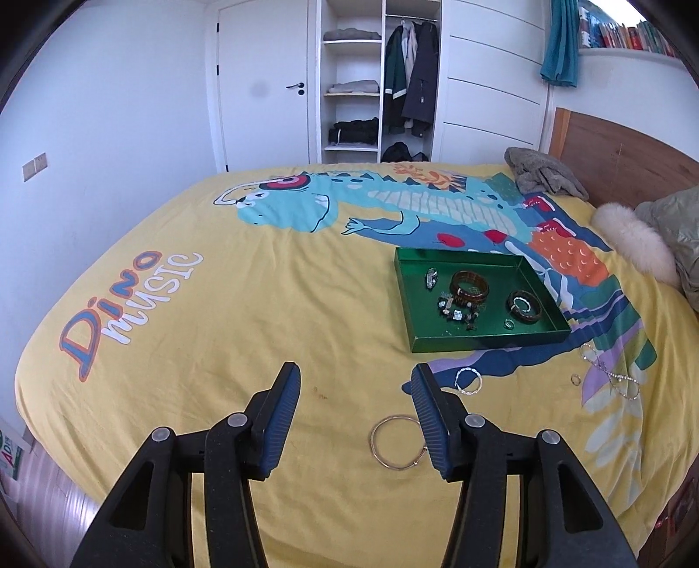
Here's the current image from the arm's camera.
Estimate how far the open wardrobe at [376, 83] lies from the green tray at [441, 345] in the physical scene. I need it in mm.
1755
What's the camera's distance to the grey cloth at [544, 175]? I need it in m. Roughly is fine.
0.74
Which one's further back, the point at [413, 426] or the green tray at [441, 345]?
green tray at [441, 345]
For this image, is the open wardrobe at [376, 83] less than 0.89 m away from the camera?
no
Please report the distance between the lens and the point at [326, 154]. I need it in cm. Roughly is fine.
161
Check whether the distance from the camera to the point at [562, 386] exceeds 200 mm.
yes
